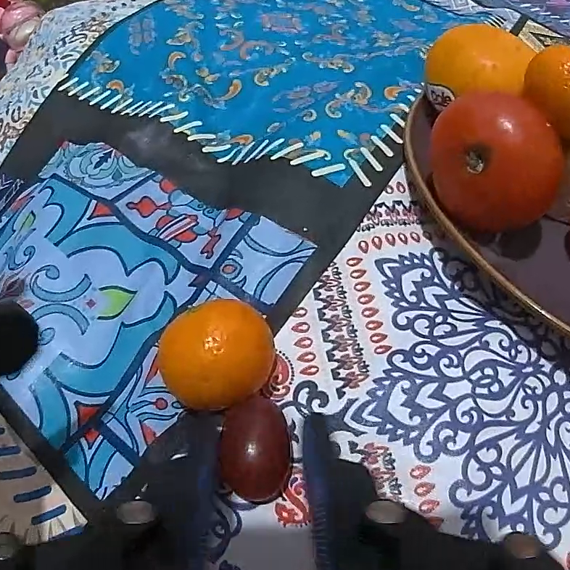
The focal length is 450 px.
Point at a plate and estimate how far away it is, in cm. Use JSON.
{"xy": [527, 262], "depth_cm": 13.7}
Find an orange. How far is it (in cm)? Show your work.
Location: (217, 351)
Opposite edges: (162, 377), (271, 332)
Apparent size = √((271 - 162)² + (377 - 332)²) = 118 px
Real size ≈ 3.3 cm
Distance from the camera = focal length · real size / apparent size = 450 · 3.3 / 118 = 12.6 cm
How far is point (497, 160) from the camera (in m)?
0.114
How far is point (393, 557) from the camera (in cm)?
6.8
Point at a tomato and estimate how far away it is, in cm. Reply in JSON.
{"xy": [494, 151], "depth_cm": 11.5}
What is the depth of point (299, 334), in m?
0.143
